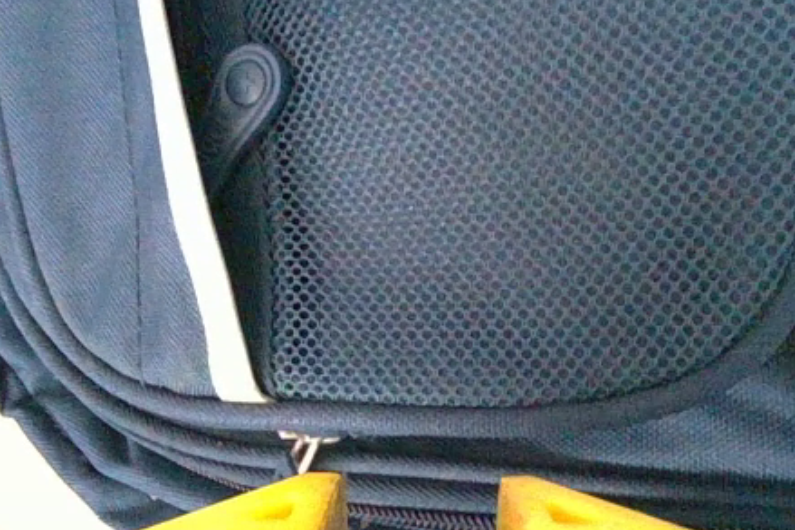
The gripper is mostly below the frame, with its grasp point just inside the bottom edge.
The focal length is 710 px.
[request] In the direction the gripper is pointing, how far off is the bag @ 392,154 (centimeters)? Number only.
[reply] 4.0
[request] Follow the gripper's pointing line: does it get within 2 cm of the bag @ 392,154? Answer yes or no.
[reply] No
